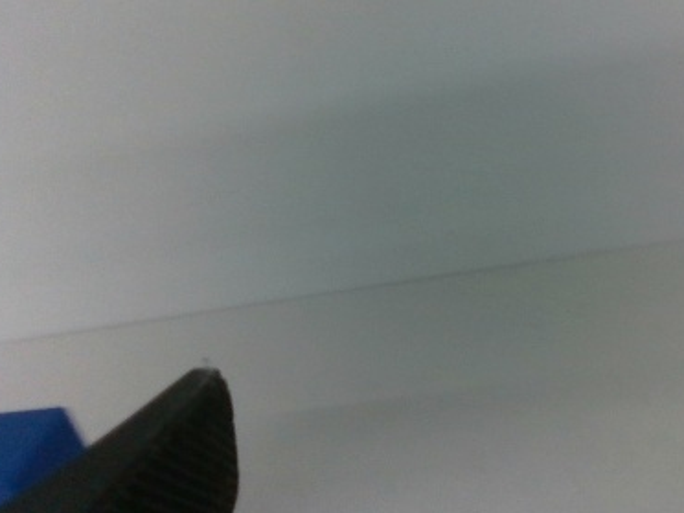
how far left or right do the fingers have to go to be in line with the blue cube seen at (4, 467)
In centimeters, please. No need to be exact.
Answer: 20 centimeters to the left
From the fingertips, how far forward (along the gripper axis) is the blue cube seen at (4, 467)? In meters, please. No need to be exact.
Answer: about 0.21 meters
